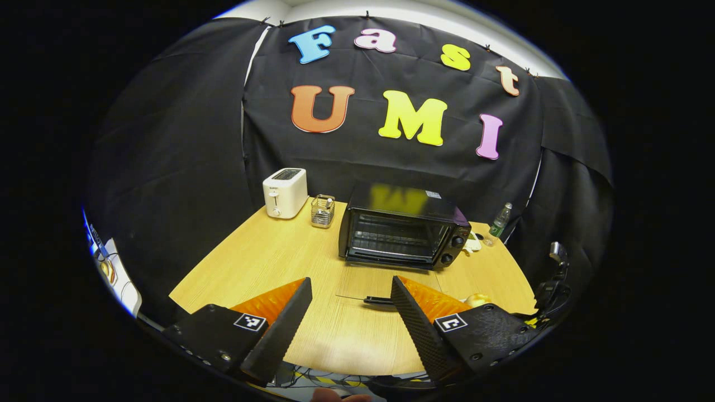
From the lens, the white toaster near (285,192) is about 59.2 cm away.
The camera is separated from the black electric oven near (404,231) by 54.9 cm.
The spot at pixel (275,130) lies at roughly 75.0 cm from the camera.
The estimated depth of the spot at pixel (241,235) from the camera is 52.3 cm.
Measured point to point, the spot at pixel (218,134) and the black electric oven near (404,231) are 89.6 cm apart.
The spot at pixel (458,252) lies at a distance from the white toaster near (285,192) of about 59.1 cm.
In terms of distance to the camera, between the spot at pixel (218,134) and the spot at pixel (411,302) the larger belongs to the spot at pixel (218,134).
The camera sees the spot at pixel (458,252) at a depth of 41.3 cm.
